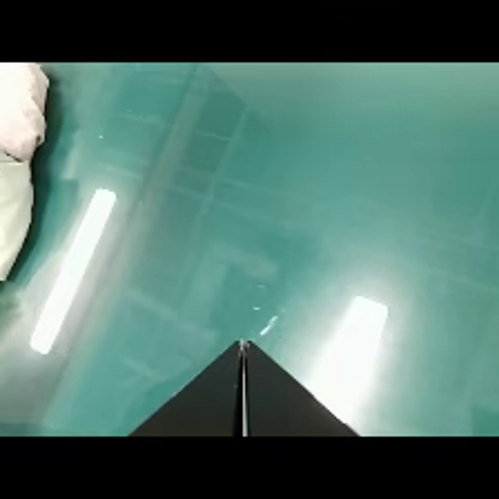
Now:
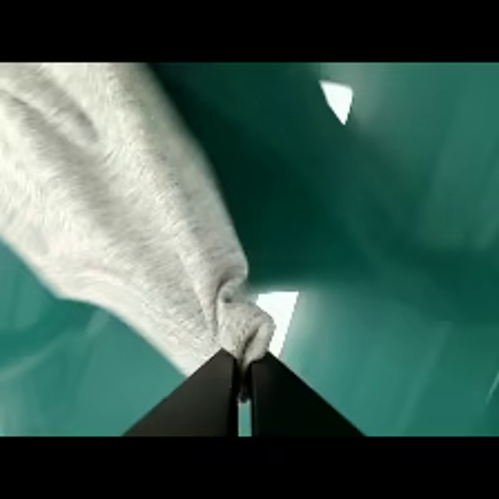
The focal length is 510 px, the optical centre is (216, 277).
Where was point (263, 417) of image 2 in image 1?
on the gripper
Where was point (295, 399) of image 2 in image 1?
on the gripper
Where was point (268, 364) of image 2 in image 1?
on the gripper
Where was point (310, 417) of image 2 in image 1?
on the gripper
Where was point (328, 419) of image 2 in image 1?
on the gripper
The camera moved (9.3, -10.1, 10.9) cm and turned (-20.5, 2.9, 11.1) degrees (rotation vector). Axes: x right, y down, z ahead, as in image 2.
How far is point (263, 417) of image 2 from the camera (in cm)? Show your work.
In image 1: it moves with the camera, so can't triangulate
Depth ≈ 11.6 cm
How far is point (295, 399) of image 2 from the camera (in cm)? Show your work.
In image 1: it moves with the camera, so can't triangulate
Depth ≈ 12.0 cm
